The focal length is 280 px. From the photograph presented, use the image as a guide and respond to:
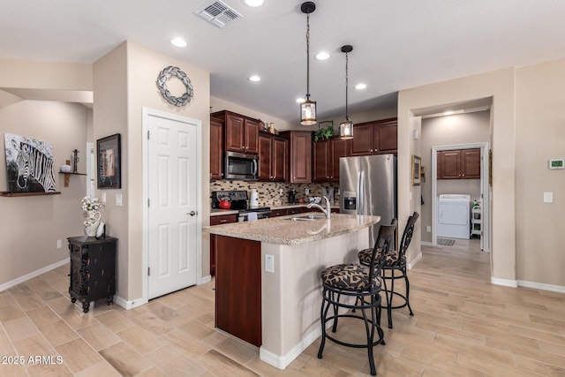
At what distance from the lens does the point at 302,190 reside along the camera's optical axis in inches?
259

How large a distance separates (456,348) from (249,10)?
10.4 ft

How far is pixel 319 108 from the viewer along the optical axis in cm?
532

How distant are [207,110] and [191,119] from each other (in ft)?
0.96

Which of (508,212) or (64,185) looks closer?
(508,212)

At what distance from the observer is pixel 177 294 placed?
3.24 metres

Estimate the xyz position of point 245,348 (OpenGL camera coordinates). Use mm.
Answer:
(-283, -1233, -2166)

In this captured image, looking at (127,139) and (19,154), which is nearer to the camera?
(127,139)

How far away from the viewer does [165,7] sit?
2318 mm

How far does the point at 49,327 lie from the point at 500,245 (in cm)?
502

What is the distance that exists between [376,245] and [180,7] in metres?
2.42

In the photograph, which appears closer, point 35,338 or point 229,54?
point 35,338

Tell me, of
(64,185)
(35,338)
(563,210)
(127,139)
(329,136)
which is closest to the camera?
(35,338)

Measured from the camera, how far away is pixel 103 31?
2.65 m

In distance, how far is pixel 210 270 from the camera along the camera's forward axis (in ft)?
12.4

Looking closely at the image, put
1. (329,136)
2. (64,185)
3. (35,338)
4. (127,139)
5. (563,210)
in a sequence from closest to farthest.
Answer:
1. (35,338)
2. (127,139)
3. (563,210)
4. (64,185)
5. (329,136)

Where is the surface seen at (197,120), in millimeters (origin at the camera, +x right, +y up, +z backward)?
(-1071, 855, -3529)

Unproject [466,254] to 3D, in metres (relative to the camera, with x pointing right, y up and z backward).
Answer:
(3.43, -1.23, -5.23)

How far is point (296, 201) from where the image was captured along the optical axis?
6.50 m

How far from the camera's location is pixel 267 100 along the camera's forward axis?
485 centimetres

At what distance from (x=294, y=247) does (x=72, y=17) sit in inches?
107

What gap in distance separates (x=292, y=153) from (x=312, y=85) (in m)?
1.87

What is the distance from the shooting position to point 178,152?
3328 millimetres
